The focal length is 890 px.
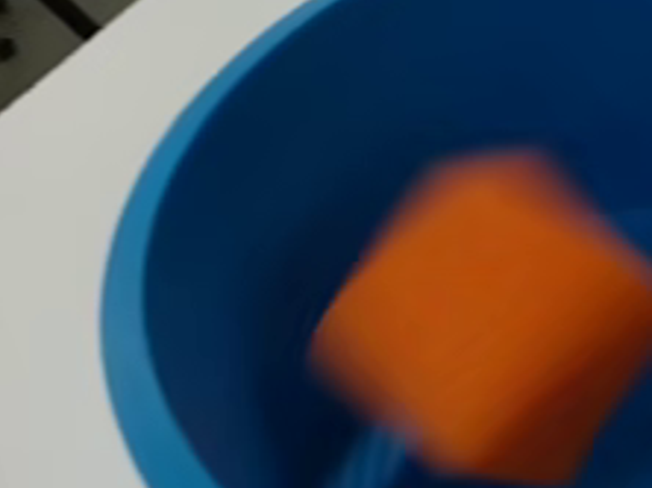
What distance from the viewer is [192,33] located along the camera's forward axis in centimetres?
44.6

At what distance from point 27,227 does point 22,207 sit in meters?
0.016

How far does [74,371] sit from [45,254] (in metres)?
0.069

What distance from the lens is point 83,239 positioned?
1.180ft

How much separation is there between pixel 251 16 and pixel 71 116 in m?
0.099

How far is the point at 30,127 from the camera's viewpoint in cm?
43.0

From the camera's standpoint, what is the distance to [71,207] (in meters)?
0.377

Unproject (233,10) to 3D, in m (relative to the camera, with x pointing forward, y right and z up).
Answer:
(0.450, -0.046, 0.116)

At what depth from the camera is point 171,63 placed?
43.3 centimetres

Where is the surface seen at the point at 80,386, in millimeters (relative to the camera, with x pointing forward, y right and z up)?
(303, -84, -49)

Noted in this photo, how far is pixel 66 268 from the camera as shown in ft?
1.147

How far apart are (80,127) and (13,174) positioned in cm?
3.7

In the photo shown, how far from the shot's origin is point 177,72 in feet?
1.398

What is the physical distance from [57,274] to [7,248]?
3.5 cm

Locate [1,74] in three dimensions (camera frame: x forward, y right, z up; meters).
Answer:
(1.692, -0.608, 0.316)

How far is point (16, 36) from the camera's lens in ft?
5.875

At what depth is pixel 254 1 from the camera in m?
0.450
